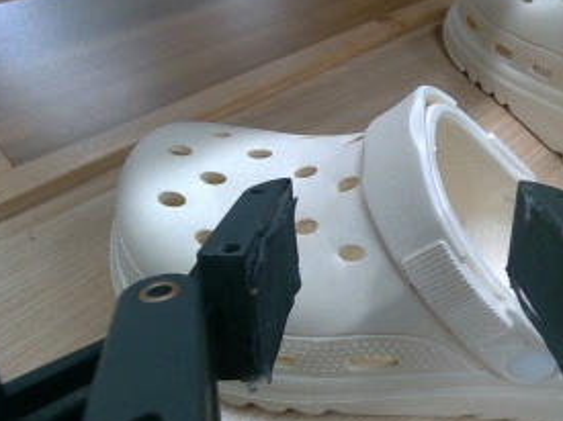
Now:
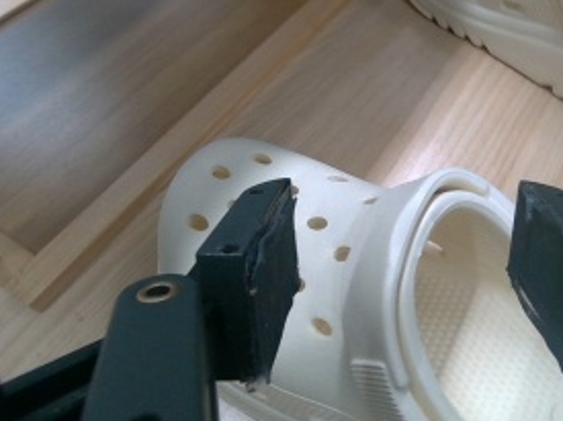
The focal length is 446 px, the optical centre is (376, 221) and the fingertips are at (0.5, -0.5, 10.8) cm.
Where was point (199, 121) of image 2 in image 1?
[218, 97]
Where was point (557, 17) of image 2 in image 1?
out of view
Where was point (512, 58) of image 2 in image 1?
[531, 120]
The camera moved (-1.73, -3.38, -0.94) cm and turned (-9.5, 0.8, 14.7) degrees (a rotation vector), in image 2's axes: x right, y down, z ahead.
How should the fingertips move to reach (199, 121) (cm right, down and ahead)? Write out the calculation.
Match in image 1: (218, 97)
Lens distortion: small
Corrected for the turn = (218, 97) rotated by (9.5, -0.8, -14.7) degrees = (164, 62)
Shift in y = 62 - 121 = -59 px
Pixels from centre = 62 - 221 = -159 px
Depth = (focal length * move down - pixels from centre * move ahead) / shift = (446 * (-3.38) - (-159) * (-0.94)) / (-59) = (-1507.48 - 149.46) / (-59) = -1656.94 / (-59) = 28.1 cm
Right of the camera = (x - centre x) * depth / focal length = (199 - 376) * 28.1 / 446 = -11.2 cm
Down from the camera = (y - centre y) * depth / focal length = (121 - 221) * 28.1 / 446 = -6.3 cm
From the fingertips = (right, down, depth) - fingertips = (-11.2, -6.3, 28.1) - (0.5, -0.5, 10.8) = (-11.7, -5.8, 17.3) cm
Between the fingers? no
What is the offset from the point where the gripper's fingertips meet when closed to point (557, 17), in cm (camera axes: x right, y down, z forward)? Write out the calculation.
Match in image 1: out of view, so can't triangulate
Depth: about 26.6 cm
Right of the camera: about 10.9 cm
Down from the camera: about -12.3 cm
From the fingertips = (right, down, depth) - fingertips = (10.9, -12.3, 26.6) - (0.5, -0.5, 10.8) = (10.4, -11.8, 15.8) cm
Between the fingers? no
